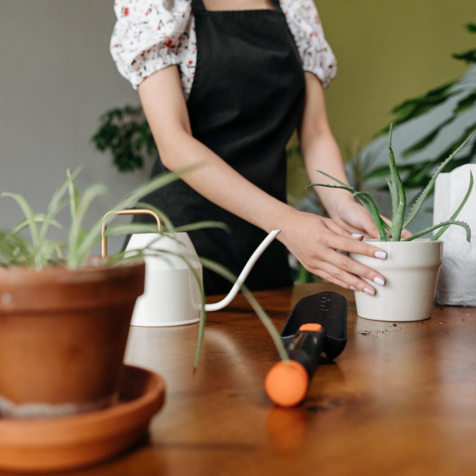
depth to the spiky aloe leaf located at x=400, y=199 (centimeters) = 143
